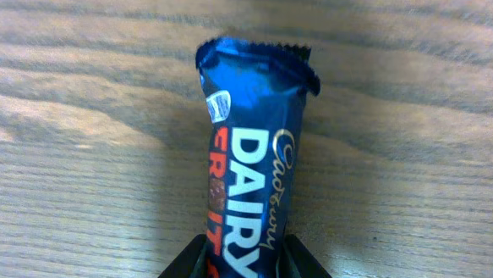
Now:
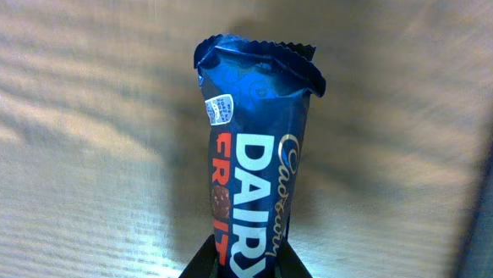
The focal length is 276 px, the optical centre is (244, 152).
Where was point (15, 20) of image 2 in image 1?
[5, 18]
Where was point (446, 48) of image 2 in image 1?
out of view
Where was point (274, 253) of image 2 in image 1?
on the gripper
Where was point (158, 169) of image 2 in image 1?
[157, 161]
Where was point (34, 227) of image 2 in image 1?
[31, 230]
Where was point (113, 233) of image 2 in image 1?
[114, 231]
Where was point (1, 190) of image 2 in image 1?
out of view
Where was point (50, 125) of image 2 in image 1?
[44, 123]
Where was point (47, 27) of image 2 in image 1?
[38, 23]
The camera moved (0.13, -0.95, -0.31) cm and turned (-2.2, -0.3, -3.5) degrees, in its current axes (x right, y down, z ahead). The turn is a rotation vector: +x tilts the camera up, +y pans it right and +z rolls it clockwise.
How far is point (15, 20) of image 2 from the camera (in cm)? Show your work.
Same point in image 1: (5, 18)
Lens distortion: small
With the camera's turn undone = (5, 18) rotated by (2.2, 0.3, 3.5) degrees = (12, -9)
Parallax in y = -9 − 20 = -29 px
Pixels from centre = -9 − 152 = -161 px
Depth = (focal length × move down − pixels from centre × move ahead) ÷ parallax = (276 × (-0.95) − (-161) × (-0.31)) ÷ (-29) = (-262.2 − 49.91) ÷ (-29) = -312.11 ÷ (-29) = 10.8 cm
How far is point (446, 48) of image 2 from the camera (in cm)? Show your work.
Same point in image 1: out of view, so can't triangulate
Estimated depth ≈ 10.2 cm
